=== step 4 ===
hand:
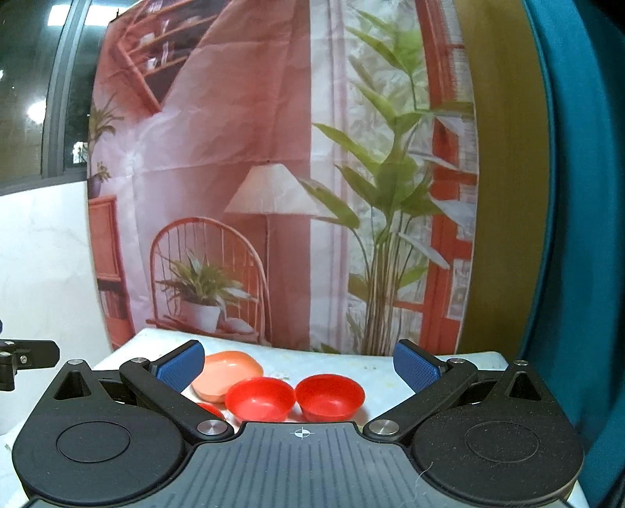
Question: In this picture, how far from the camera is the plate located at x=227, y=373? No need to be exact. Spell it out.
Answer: fifty-seven centimetres

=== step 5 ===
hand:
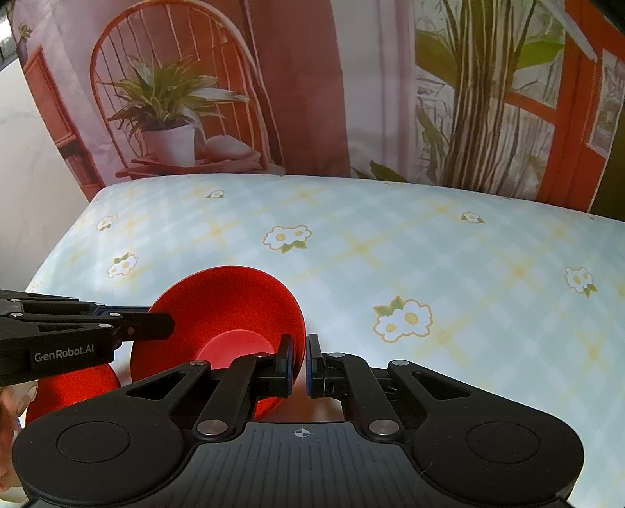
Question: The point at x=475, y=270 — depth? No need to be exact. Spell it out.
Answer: twenty-three centimetres

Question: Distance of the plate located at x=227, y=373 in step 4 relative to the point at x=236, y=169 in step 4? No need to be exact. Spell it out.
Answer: forty-nine centimetres

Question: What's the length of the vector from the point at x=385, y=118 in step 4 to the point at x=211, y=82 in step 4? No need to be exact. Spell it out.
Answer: forty-seven centimetres

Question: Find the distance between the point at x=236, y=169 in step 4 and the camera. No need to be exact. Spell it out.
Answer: seventy centimetres

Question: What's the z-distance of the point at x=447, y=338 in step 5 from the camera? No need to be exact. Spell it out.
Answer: twenty centimetres

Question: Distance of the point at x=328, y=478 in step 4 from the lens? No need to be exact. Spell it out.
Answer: four centimetres

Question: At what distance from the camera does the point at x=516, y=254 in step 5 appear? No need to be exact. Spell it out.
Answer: twenty-three centimetres

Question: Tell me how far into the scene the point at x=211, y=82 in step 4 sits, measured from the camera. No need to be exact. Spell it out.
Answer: sixty-five centimetres

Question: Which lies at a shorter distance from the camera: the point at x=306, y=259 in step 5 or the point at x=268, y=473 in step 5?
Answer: the point at x=268, y=473 in step 5

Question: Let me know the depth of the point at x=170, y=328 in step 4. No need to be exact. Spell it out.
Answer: ninety-one centimetres

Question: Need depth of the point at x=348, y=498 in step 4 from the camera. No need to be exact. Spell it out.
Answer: four centimetres

